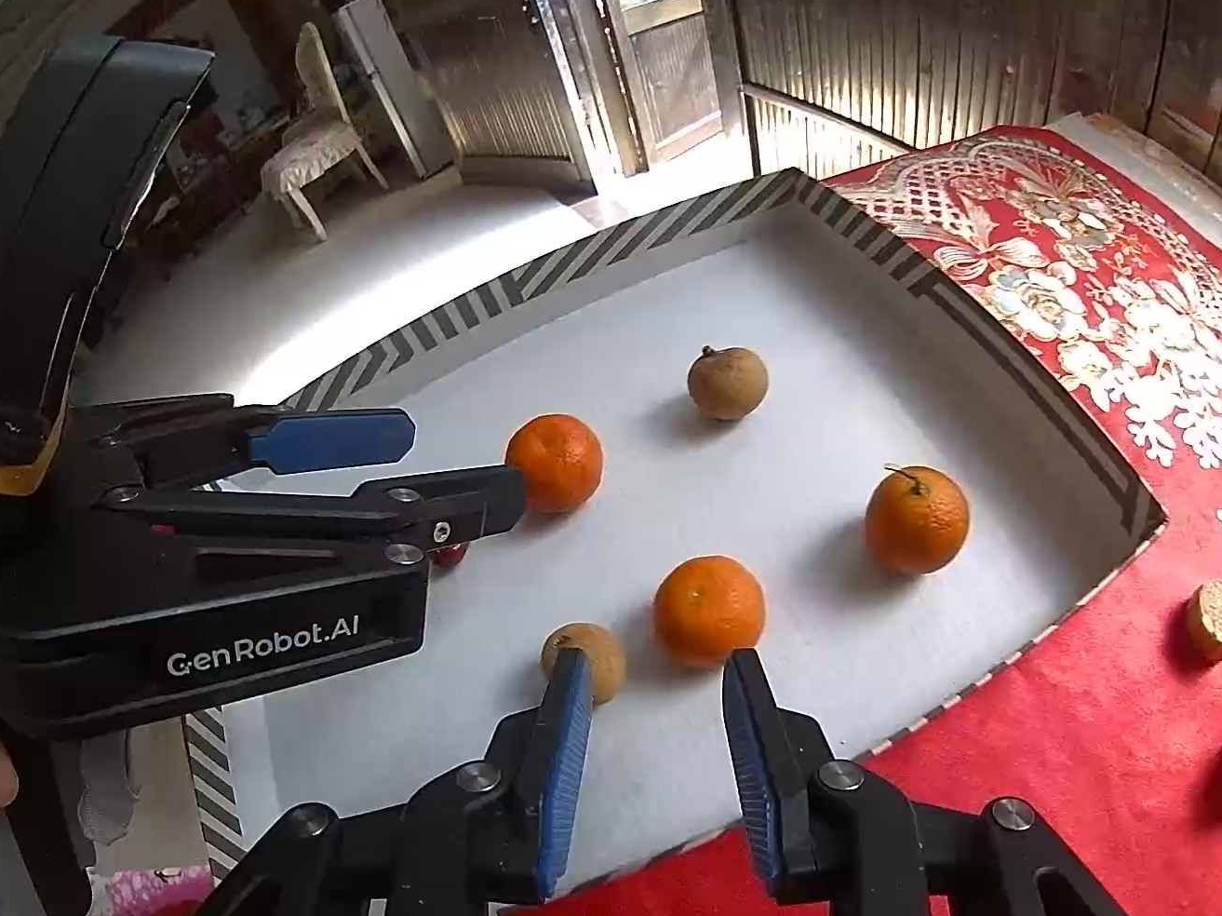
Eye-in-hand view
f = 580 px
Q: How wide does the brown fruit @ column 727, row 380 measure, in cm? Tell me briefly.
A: Measured across, the brown fruit @ column 727, row 380 comes to 2.8 cm.
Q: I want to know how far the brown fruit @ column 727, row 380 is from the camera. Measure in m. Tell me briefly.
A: The camera sees the brown fruit @ column 727, row 380 at a depth of 0.191 m.
